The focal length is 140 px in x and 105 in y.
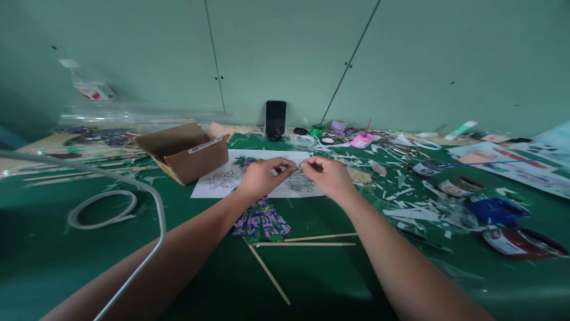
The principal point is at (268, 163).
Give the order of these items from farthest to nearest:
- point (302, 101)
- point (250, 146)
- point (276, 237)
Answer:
point (302, 101), point (250, 146), point (276, 237)

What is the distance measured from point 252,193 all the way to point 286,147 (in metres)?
0.284

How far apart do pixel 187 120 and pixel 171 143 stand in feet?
1.033

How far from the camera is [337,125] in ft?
1.911

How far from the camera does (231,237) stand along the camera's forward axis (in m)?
0.238

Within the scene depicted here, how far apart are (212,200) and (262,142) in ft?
0.963

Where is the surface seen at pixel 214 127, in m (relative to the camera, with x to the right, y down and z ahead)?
(-0.131, -0.116, 0.353)

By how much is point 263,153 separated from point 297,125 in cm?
28.6

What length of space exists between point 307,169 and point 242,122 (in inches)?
17.82

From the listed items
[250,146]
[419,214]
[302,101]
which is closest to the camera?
[419,214]

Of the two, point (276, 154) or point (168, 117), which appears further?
point (168, 117)

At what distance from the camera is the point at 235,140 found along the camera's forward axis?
0.493m

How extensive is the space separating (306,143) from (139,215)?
1.635 ft

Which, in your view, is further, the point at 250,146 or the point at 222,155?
the point at 250,146

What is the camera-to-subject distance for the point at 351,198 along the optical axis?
8.55 inches

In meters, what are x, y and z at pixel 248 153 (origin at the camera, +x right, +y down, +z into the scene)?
(-0.059, -0.038, 0.427)

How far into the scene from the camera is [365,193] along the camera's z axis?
344 mm

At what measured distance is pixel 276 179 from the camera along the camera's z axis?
0.852 feet

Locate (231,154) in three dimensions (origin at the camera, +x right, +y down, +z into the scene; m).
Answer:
(-0.105, -0.035, 0.418)

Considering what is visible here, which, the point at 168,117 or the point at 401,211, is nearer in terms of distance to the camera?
the point at 401,211

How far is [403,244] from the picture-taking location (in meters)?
0.186

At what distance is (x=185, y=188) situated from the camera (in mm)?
315

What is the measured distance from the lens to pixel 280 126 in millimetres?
536
